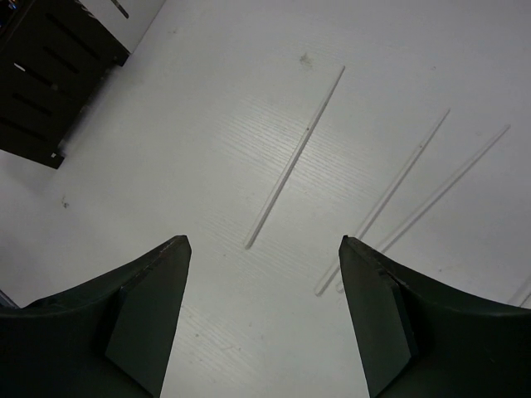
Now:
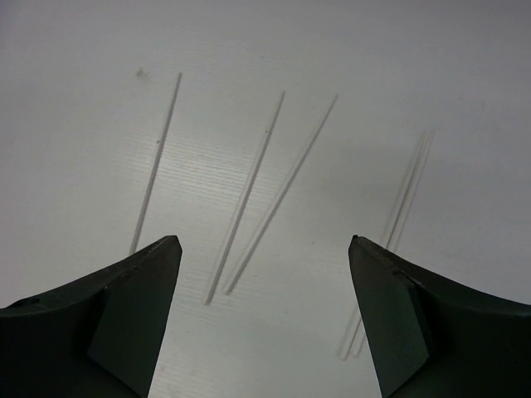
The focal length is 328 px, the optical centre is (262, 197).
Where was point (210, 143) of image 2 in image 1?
[358, 142]
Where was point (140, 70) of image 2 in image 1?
[305, 55]
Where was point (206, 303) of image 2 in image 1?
[318, 294]
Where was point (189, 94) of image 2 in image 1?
[348, 89]
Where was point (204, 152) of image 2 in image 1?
[350, 151]
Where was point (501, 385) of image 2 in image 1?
on the gripper
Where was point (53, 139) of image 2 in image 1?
[211, 103]
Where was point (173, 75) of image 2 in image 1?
[336, 67]
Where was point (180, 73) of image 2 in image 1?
[343, 66]
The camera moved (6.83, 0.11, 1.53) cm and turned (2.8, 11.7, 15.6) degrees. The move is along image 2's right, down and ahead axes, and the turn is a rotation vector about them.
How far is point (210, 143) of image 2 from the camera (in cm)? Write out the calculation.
Same point in image 1: (358, 142)
Lens distortion: small
Corrected for the turn = (358, 142) rotated by (-2.8, -11.7, -15.6) degrees = (274, 146)
Shift in x = 274 - 210 = 64 px
Pixels from centre = 274 - 262 = 12 px
Depth = (focal length * move right - pixels from centre * move ahead) / shift = (328 * 6.83 - 12 * 1.53) / 64 = (2240.24 - 18.36) / 64 = 2221.88 / 64 = 34.7 cm
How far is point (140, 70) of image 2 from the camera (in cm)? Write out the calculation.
Same point in image 1: (305, 55)
Lens distortion: small
Corrected for the turn = (305, 55) rotated by (-2.8, -11.7, -15.6) degrees = (201, 76)
Shift in x = 201 - 140 = 61 px
Pixels from centre = 201 - 262 = -61 px
Depth = (focal length * move right - pixels from centre * move ahead) / shift = (328 * 6.83 - (-61) * 1.53) / 61 = (2240.24 - (-93.33)) / 61 = 2333.57 / 61 = 38.3 cm
